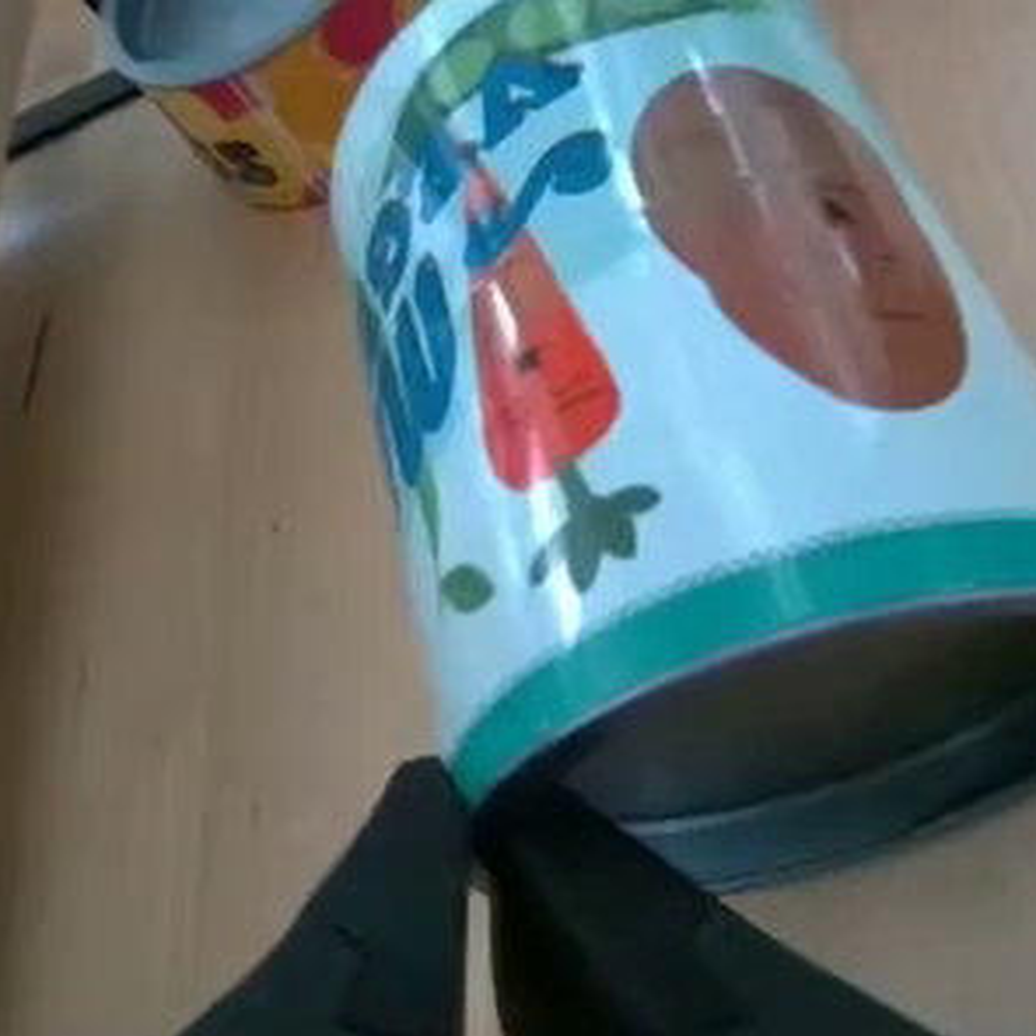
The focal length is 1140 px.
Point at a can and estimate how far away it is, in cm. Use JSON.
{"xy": [799, 614], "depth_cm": 7.9}
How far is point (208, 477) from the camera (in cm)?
20.2
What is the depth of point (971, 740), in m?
0.117
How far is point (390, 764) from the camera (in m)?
0.163
